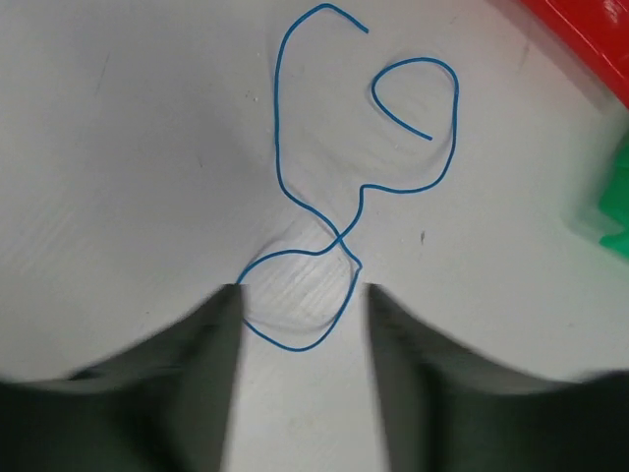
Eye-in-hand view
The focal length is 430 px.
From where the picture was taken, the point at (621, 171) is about 267 mm away.
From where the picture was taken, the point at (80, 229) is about 209 mm away.
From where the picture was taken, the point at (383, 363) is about 110 mm away.
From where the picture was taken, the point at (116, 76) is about 200 mm away.
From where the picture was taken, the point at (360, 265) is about 248 mm away.
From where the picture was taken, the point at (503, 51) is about 246 mm away.
